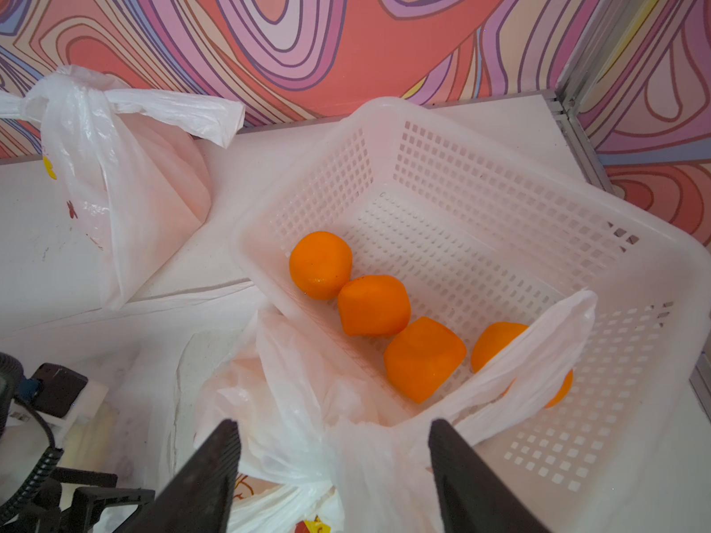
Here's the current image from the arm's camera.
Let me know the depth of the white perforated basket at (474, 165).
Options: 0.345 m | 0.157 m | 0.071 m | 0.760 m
0.345 m
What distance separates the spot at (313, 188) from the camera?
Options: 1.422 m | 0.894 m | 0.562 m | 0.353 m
0.353 m
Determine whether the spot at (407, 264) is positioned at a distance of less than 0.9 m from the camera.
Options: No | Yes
Yes
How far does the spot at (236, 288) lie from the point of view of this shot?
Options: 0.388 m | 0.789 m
0.388 m
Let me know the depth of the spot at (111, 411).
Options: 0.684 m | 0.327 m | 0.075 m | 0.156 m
0.327 m
